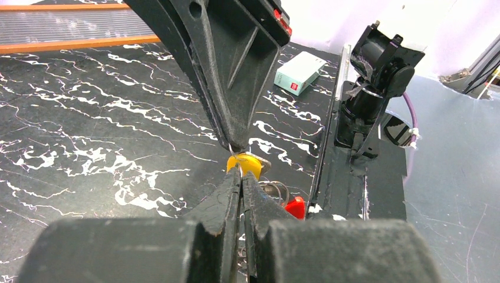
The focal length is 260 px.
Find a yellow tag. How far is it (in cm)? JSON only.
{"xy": [250, 164], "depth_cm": 15.6}
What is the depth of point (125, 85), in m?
0.429
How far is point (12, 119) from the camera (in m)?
0.342
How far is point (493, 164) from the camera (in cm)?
43.2
